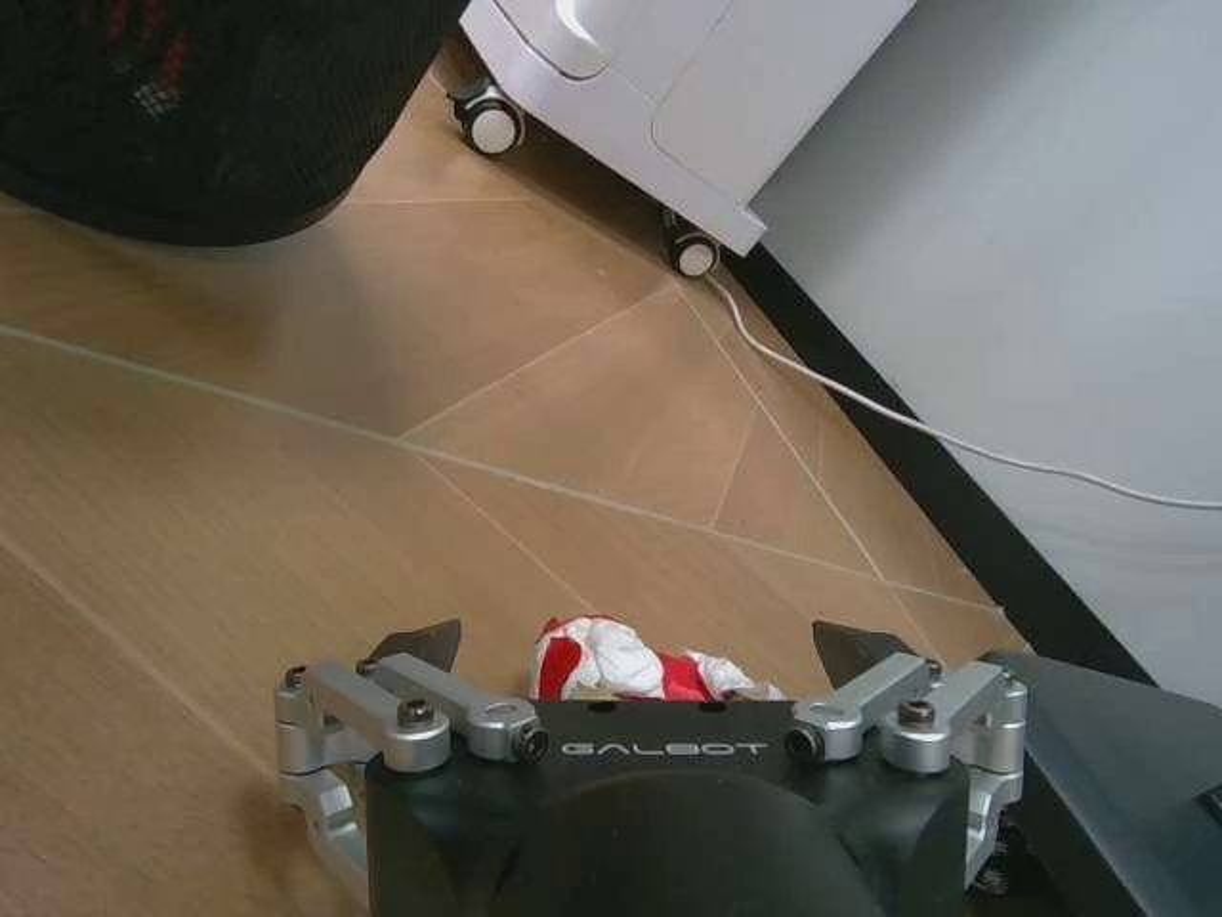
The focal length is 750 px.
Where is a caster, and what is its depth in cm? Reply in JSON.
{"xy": [493, 125], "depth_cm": 66.4}
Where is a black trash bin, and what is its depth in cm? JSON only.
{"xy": [188, 123], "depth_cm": 25.6}
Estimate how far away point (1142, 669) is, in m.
0.620
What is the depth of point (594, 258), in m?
0.680
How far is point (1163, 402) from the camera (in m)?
0.656
